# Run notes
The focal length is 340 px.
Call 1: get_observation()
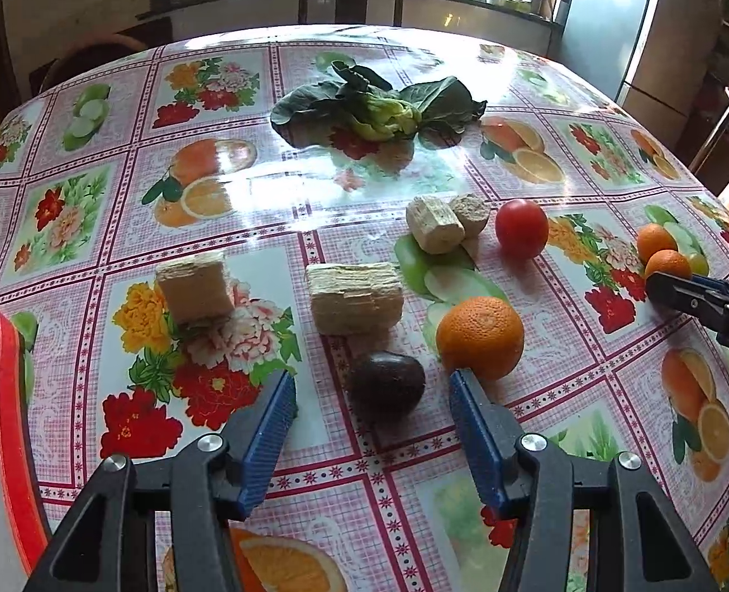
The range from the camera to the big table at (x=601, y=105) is 0.327 meters.
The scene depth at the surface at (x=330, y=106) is 0.227 meters.
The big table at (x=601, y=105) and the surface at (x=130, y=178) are 0.531 meters apart.
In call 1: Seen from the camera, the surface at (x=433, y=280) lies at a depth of 0.164 meters.
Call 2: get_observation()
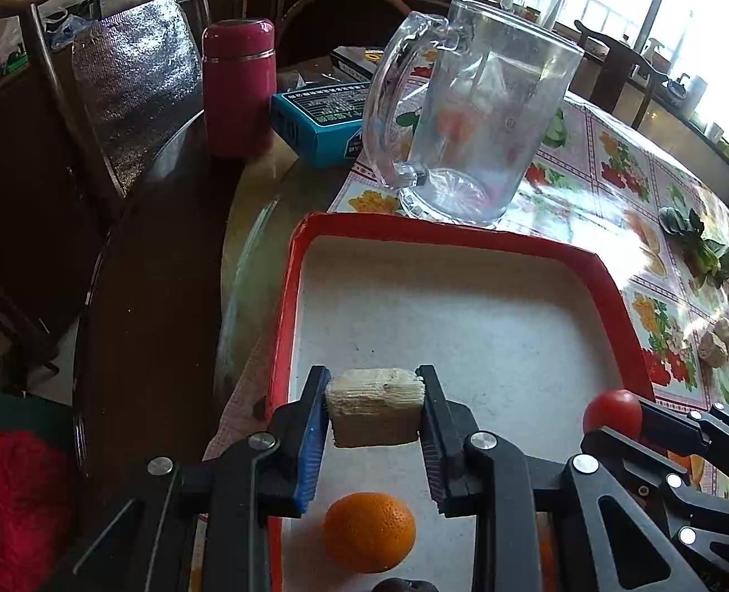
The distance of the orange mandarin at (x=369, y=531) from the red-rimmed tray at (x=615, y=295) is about 0.203 meters.
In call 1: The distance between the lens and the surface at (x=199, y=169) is 0.202 meters.
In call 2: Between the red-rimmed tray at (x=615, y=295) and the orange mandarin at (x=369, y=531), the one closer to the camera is the orange mandarin.
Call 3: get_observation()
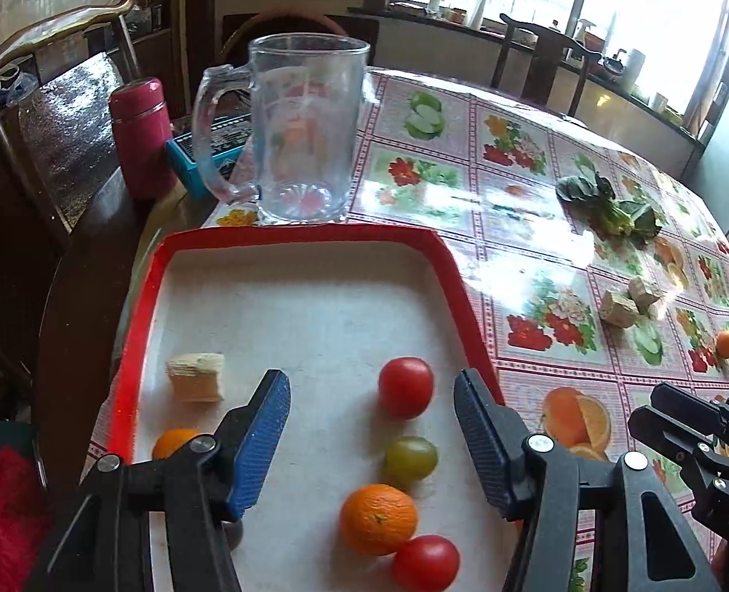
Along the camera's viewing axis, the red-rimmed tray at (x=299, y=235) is 0.239 meters out.
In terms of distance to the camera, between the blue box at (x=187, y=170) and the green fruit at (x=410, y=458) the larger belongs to the blue box.
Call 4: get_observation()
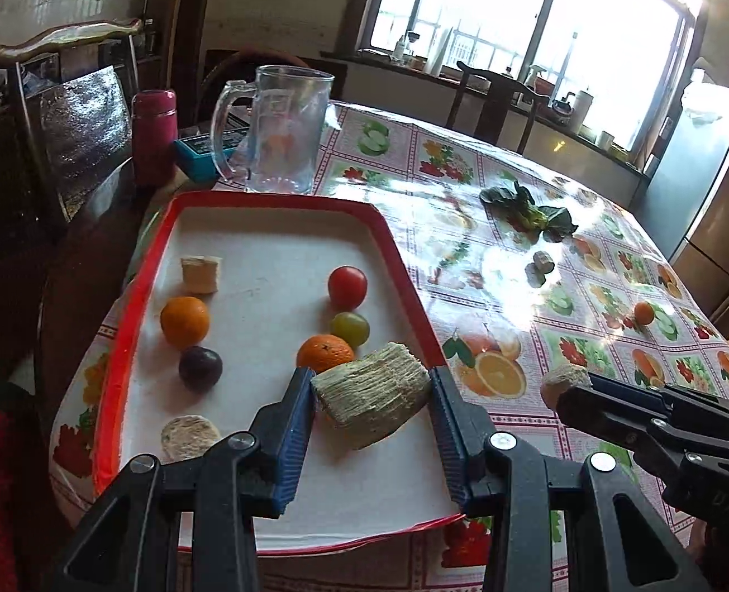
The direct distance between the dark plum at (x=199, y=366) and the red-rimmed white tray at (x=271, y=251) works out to 0.144 meters.
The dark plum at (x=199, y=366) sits 0.182 meters from the camera.
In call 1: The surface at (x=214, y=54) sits 0.252 meters from the camera.
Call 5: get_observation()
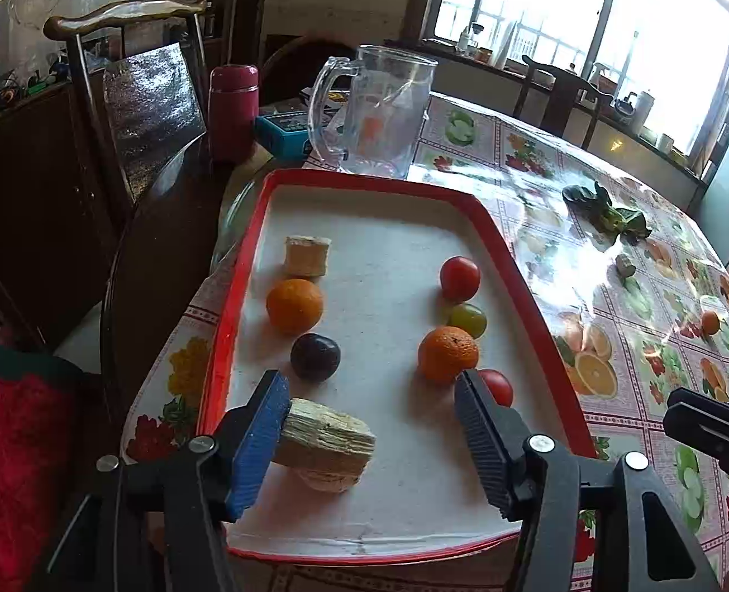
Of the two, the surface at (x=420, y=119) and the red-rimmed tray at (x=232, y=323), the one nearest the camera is the red-rimmed tray at (x=232, y=323).
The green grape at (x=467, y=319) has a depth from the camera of 0.219 meters.
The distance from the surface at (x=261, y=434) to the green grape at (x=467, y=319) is 0.164 meters.
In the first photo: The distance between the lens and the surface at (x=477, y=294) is 0.161 meters.
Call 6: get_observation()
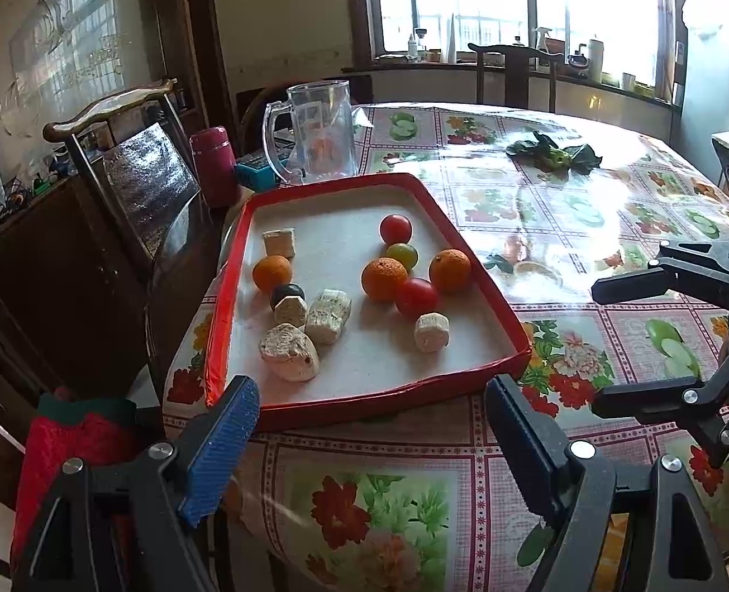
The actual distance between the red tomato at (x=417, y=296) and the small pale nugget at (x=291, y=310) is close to 0.089 meters.
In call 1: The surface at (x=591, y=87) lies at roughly 0.382 meters from the camera.
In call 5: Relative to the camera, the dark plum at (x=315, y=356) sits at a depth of 0.181 meters.
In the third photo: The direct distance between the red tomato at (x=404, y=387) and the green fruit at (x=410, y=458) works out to 0.037 meters.
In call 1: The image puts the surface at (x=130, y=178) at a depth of 0.195 meters.
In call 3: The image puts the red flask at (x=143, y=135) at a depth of 0.275 meters.
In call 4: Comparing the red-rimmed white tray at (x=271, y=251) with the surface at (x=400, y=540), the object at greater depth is the red-rimmed white tray at (x=271, y=251).
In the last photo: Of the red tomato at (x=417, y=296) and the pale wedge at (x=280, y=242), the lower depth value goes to the red tomato.
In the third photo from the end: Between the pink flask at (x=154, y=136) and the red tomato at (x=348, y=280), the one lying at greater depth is the pink flask.
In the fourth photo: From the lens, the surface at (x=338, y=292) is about 0.258 meters away.
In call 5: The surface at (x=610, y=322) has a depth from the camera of 0.277 meters.
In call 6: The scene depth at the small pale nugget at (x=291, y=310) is 0.235 meters.
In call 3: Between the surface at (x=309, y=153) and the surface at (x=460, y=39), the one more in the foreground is the surface at (x=309, y=153).
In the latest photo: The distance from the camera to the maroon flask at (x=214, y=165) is 0.487 meters.
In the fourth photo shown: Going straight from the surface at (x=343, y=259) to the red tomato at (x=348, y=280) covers 0.062 meters.
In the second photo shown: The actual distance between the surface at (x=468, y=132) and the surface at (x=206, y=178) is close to 0.230 meters.
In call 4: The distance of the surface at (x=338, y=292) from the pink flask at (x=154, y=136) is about 0.345 meters.
